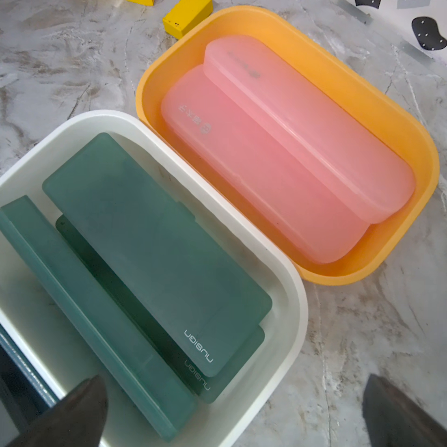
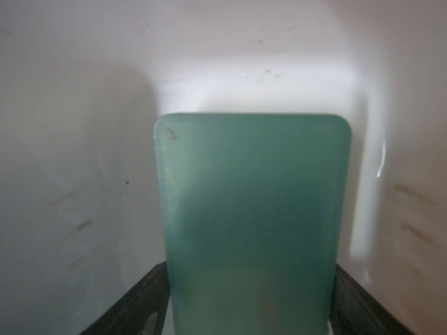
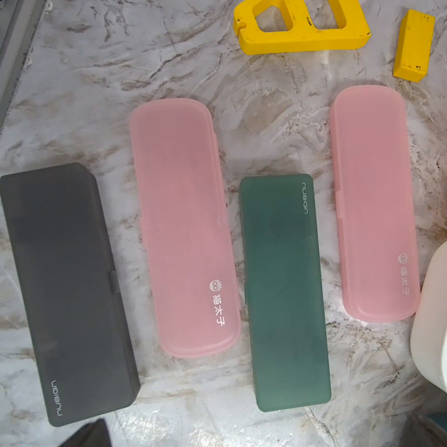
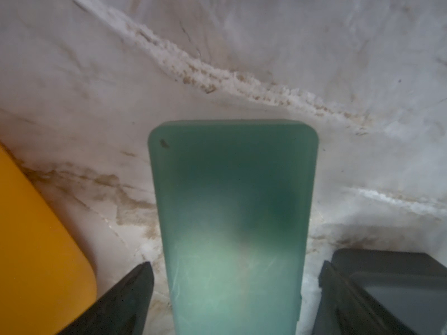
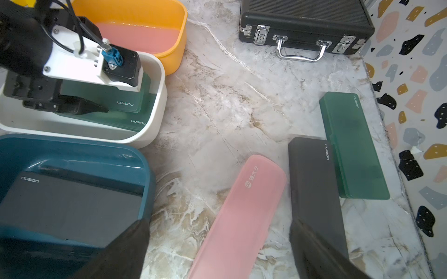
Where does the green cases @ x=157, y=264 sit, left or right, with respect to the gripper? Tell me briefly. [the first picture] I'm going with left.
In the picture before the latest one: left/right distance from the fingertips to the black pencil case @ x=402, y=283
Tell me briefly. I'd say 8.7 centimeters right.
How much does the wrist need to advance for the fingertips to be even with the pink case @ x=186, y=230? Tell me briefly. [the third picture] The pink case @ x=186, y=230: 19.2 centimeters.
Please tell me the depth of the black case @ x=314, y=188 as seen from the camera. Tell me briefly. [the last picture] 25.7 centimeters.
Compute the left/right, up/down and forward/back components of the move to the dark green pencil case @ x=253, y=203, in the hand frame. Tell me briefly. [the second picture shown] The fingertips need to go 0.2 centimeters right, 4.3 centimeters up and 0.3 centimeters back.
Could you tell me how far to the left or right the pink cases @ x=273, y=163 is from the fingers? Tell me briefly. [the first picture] It comes to 3.1 centimeters right.
